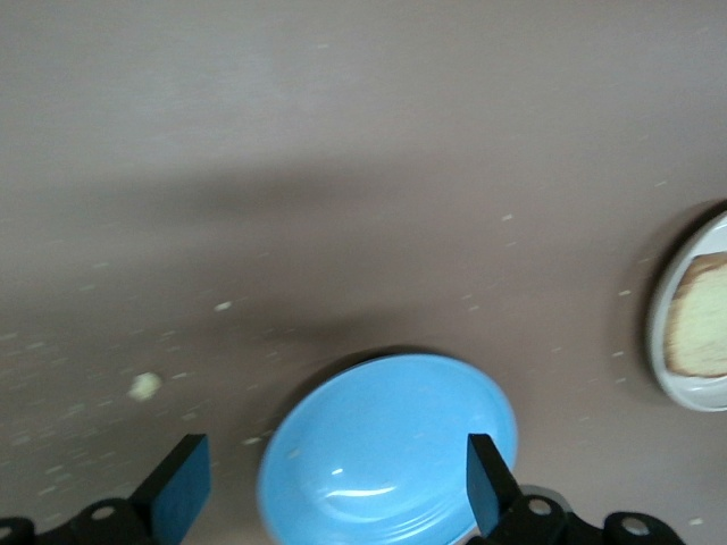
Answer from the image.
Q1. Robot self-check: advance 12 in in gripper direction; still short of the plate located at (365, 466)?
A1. no

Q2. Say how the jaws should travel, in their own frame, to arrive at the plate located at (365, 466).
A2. Shift 0.8 cm to the right, 10.3 cm down and 17.4 cm forward.

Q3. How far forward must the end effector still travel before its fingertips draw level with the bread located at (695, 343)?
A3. Approximately 21.0 cm.

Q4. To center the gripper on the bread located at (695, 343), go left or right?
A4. I'd say right.

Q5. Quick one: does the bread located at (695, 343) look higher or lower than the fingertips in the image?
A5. The bread located at (695, 343) is higher in the image.

